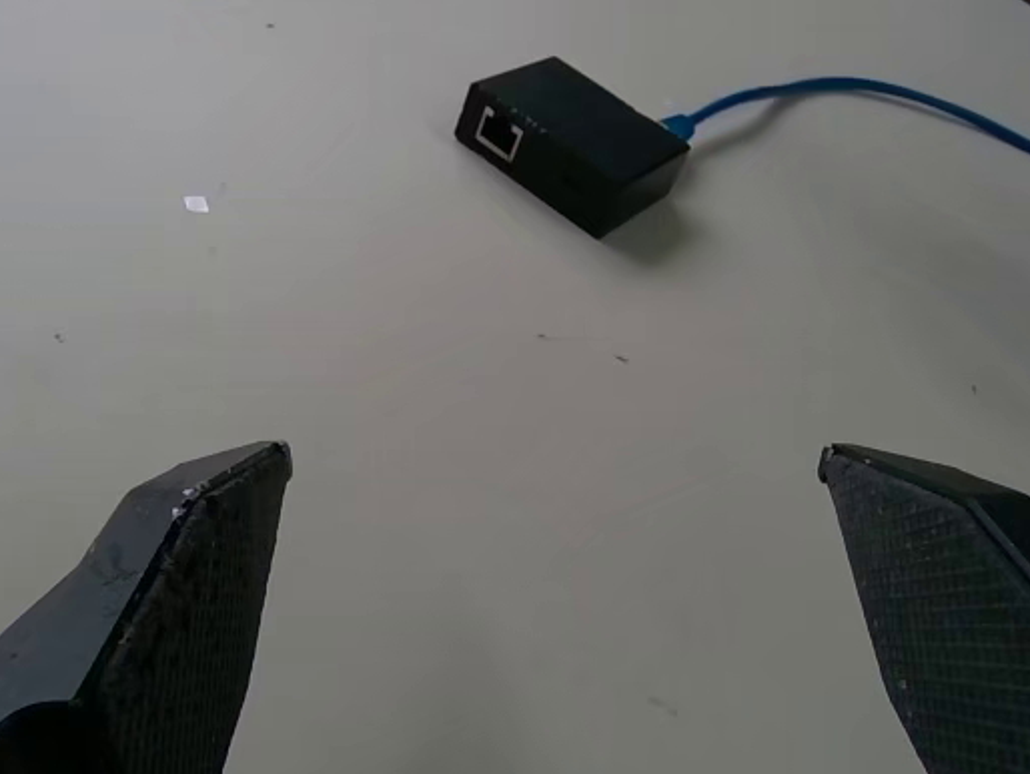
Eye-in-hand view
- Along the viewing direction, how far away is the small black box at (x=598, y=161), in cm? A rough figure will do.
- 23 centimetres
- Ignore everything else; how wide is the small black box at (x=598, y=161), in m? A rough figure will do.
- 0.06 metres
